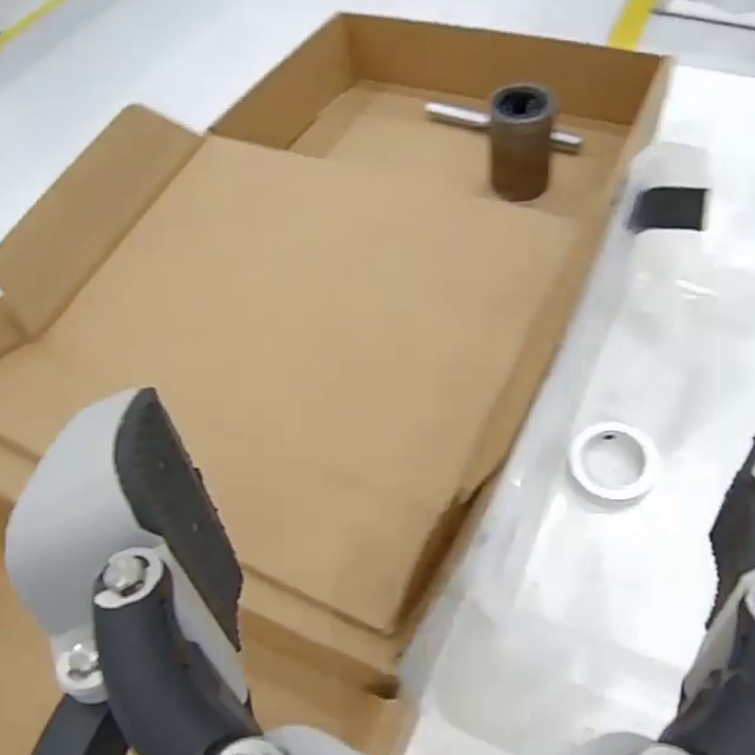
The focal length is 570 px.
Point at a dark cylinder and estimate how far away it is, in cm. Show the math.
Pixel: (522, 115)
Endpoints: (490, 143), (550, 143)
Size in pixels = 550 - 490 = 60 px
Physical size ~ 4.6 cm
Depth = focal length * physical size / size in pixels = 570 * 4.6 / 60 = 43.7 cm
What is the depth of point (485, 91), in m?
0.54
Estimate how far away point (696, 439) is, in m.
0.34
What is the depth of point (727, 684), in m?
0.07
